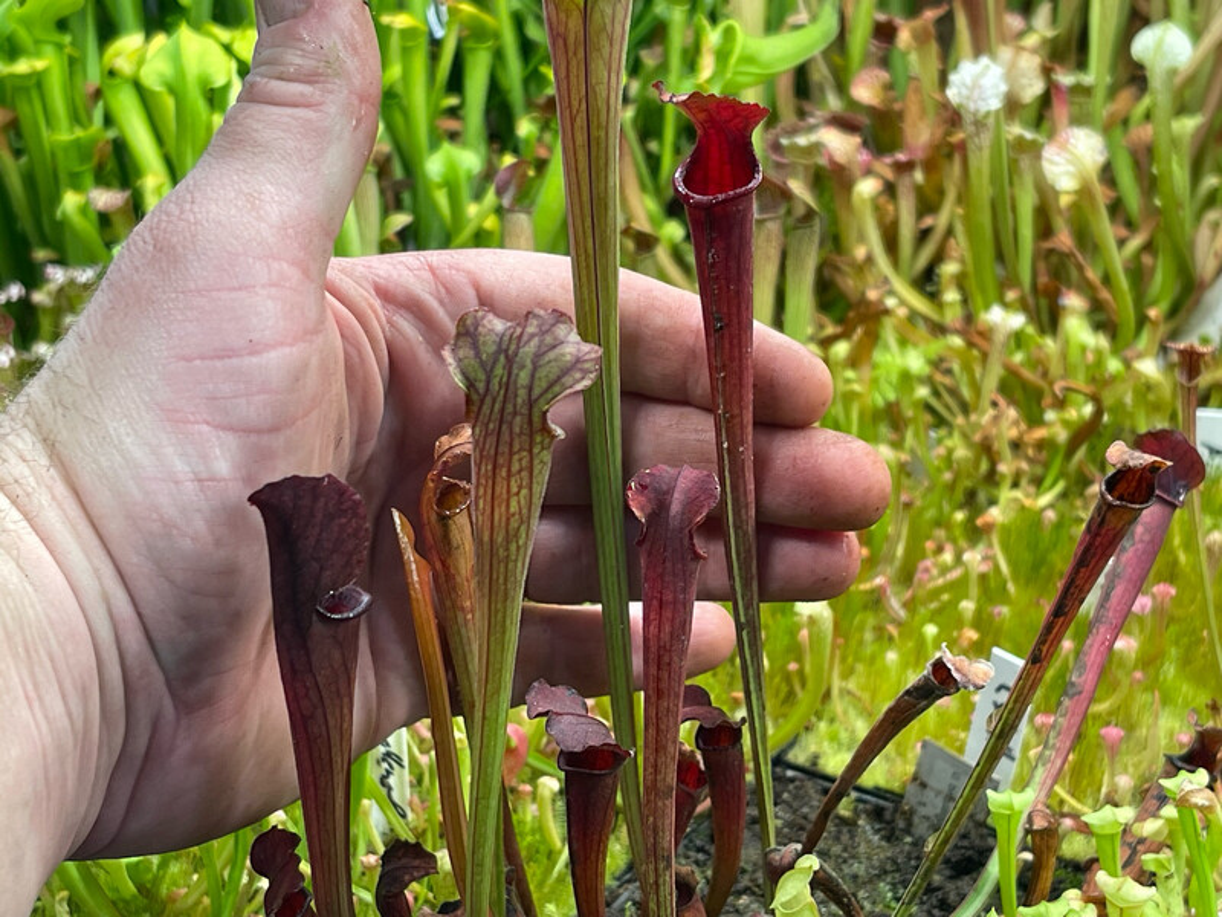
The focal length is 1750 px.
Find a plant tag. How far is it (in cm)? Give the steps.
Pixel: (987, 711)
Edge pixels: (998, 784), (1001, 648)
Apparent size = √((1001 − 998)² + (784 − 648)²) = 136 px
Physical size ≈ 3.1 cm
Depth = focal length × physical size / apparent size = 1750 × 3.1 / 136 = 39.9 cm
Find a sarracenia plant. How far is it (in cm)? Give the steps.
Pixel: (729, 370)
Edge pixels: (711, 95), (766, 847)
Apparent size = √((766 − 711)² + (847 − 95)²) = 754 px
Physical size ≈ 12.6 cm
Depth = focal length × physical size / apparent size = 1750 × 12.6 / 754 = 29.2 cm
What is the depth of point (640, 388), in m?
0.401
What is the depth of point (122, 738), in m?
0.343
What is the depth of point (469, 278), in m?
0.400
